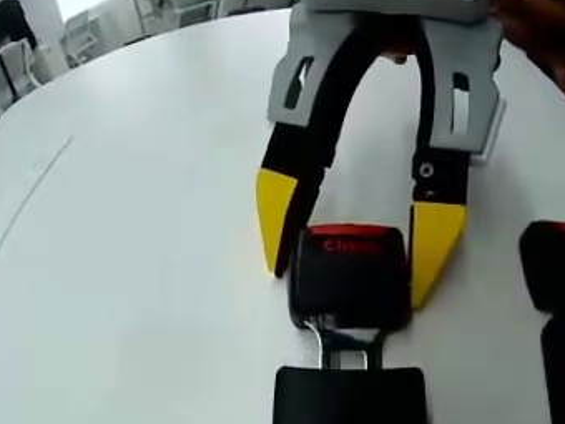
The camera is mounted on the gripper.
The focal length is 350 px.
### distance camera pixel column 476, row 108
0.123m

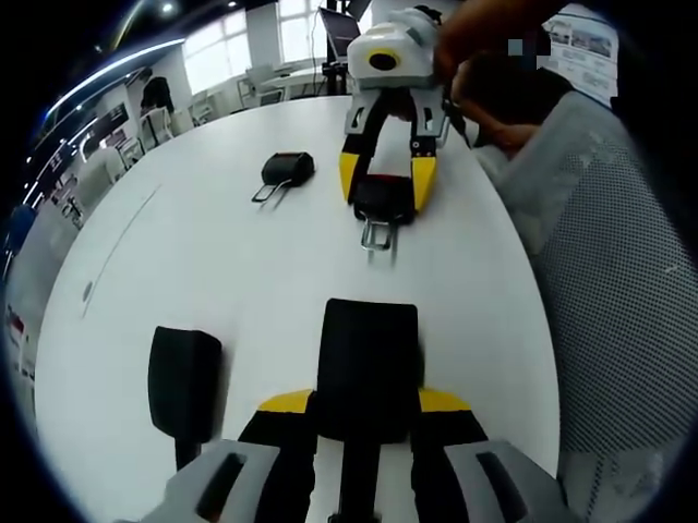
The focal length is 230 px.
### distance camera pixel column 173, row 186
0.287m

